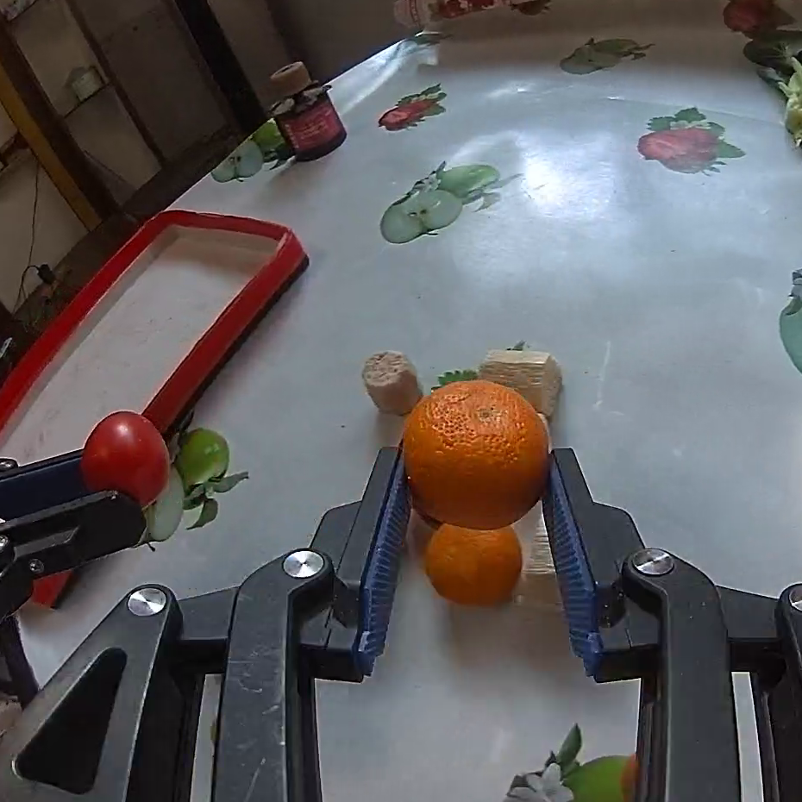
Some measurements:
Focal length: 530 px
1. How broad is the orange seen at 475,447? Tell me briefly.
From the image, the width of the orange seen at 475,447 is estimated at 3.2 cm.
